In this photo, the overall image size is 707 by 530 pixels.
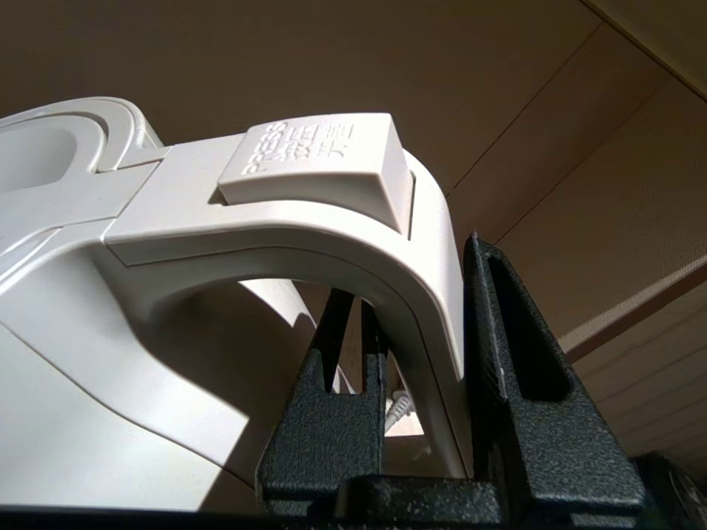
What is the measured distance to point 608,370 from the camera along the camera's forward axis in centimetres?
77.5

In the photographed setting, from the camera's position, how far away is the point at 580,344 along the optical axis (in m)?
0.255

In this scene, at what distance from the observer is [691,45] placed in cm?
13.6

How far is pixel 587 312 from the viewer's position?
257mm
